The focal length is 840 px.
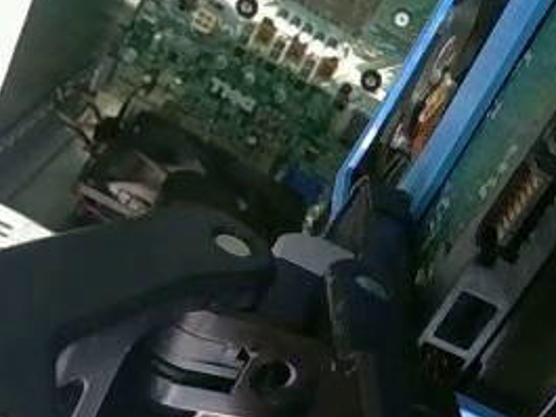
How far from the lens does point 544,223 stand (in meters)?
0.110

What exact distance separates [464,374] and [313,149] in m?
0.365

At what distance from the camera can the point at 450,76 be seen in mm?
172

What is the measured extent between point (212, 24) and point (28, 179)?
134 millimetres

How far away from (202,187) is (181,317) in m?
0.299

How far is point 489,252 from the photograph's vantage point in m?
0.113

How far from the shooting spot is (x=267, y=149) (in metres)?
0.486

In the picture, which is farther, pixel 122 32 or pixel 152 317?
pixel 122 32

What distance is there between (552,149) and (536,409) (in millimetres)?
41

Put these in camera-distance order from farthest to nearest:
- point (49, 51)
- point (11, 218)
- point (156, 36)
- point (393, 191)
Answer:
point (156, 36) > point (49, 51) > point (11, 218) > point (393, 191)

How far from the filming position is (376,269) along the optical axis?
0.123 m

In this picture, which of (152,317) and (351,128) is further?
(351,128)

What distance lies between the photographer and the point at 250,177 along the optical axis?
43.0 centimetres

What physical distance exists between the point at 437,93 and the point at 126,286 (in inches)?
3.87

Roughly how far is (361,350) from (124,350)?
27mm

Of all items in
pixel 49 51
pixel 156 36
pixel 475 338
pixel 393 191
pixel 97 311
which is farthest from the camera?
pixel 156 36

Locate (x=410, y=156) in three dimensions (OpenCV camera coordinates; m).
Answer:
(0.027, -0.010, 0.168)

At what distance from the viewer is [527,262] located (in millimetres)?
112

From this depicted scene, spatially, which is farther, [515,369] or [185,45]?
[185,45]

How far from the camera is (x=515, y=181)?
0.112 metres

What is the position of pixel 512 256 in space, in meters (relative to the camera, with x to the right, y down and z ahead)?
(0.033, 0.007, 0.113)

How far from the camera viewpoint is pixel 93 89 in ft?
1.546

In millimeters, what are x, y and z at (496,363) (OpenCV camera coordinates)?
(32, 23, 118)
